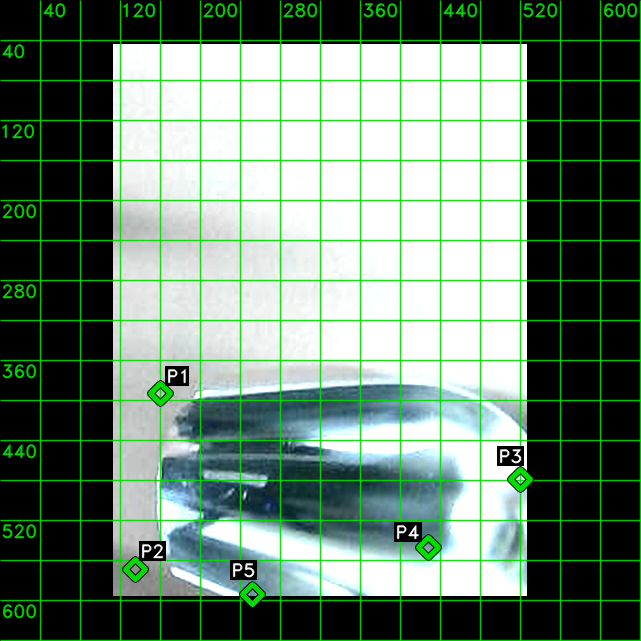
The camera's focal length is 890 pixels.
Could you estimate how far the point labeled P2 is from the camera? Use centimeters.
About 36 cm from the camera.
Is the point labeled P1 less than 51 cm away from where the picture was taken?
yes
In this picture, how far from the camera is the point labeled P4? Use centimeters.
The point labeled P4 sits about 34 cm away.
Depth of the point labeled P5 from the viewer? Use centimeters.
The camera is 34 cm from the point labeled P5.
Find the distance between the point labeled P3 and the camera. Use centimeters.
Estimated at 33 cm.
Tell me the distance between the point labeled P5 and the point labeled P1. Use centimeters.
~9 cm
